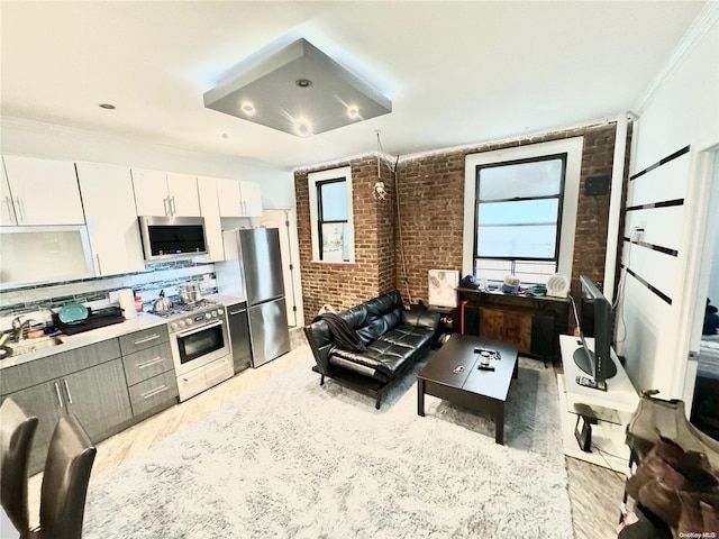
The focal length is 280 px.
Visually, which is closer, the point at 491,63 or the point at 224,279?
the point at 491,63

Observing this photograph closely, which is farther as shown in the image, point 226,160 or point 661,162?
point 226,160

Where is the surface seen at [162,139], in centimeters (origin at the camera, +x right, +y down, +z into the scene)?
(-214, -141, 307)

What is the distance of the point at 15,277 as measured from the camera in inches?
89.3

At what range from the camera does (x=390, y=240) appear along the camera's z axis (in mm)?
4559

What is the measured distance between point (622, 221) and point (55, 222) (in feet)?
18.0

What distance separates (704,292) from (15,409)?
3.78m

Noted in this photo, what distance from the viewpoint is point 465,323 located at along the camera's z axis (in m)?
3.92

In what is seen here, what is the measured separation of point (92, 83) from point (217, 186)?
5.24ft

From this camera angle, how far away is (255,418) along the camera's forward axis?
270 centimetres

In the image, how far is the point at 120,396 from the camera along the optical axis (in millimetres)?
2562

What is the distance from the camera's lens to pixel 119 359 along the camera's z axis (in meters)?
2.54

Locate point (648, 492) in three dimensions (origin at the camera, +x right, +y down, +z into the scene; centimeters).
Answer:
(116, 89, 113)

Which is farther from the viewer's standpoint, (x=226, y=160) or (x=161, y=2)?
(x=226, y=160)

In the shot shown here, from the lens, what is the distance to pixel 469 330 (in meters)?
3.90

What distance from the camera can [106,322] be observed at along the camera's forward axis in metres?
2.71

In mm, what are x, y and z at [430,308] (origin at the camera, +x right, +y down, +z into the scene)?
(1066, 579, 4227)

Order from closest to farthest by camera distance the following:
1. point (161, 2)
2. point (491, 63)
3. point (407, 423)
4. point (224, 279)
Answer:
1. point (161, 2)
2. point (491, 63)
3. point (407, 423)
4. point (224, 279)

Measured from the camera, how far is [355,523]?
1.70 metres

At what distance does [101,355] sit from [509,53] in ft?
12.6

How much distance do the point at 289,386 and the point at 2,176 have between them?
2.97 meters

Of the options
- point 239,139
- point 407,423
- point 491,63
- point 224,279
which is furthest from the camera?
point 224,279

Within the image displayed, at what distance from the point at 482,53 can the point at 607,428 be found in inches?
118
